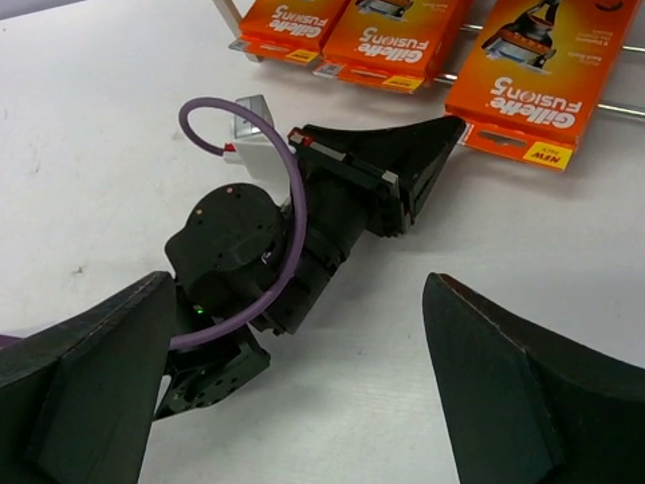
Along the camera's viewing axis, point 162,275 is 14 centimeters out.
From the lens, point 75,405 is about 9 centimeters away.
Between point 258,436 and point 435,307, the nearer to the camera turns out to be point 435,307.
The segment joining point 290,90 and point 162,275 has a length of 42 centimeters.
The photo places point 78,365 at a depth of 9 centimeters.
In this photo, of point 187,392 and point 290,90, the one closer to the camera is point 187,392.
